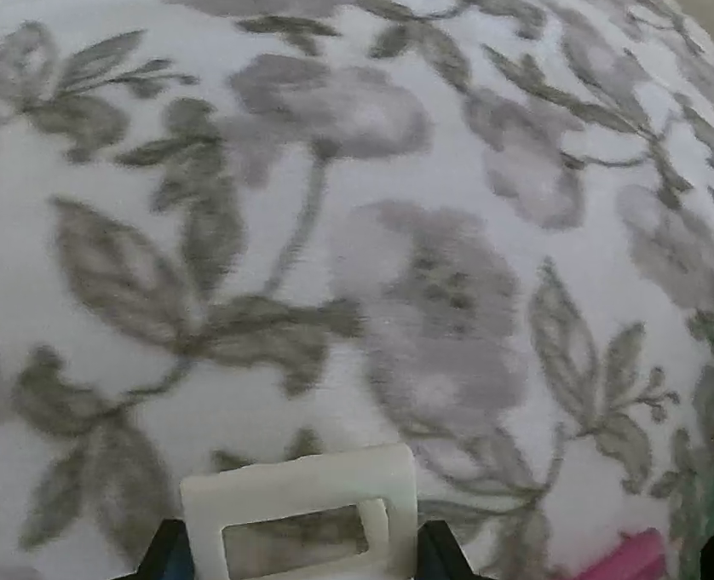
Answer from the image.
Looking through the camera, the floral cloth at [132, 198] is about fourteen centimetres away.
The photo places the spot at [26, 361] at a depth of twelve centimetres.
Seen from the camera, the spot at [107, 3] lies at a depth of sixteen centimetres.
